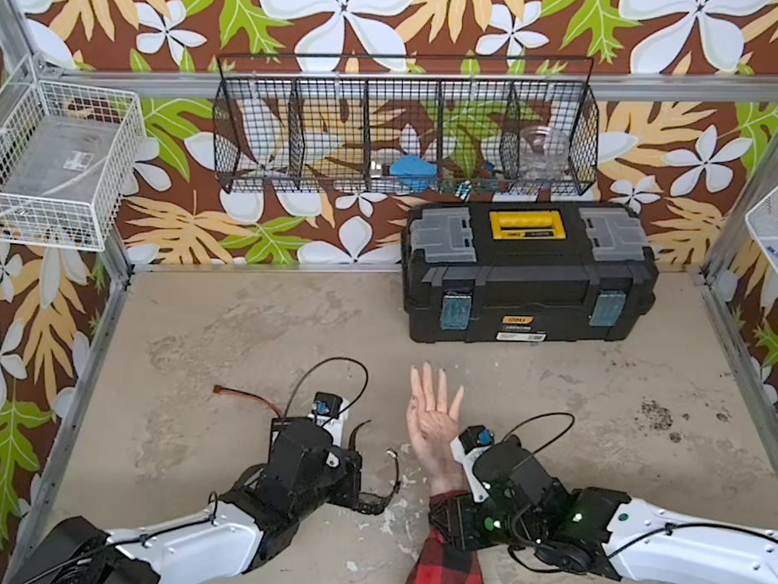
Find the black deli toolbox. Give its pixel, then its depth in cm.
(476, 270), 98.6 cm
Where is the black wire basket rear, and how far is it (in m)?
(331, 127), 0.996 m
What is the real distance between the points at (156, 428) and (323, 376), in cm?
28.7
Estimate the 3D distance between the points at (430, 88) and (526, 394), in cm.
52.2
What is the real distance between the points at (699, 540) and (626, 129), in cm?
72.9
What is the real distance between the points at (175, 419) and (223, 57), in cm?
57.1
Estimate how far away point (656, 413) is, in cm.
102.9
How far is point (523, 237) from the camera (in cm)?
103.5
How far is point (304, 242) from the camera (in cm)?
123.8
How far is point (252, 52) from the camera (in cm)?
92.5
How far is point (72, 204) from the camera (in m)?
0.773
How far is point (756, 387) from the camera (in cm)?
111.8
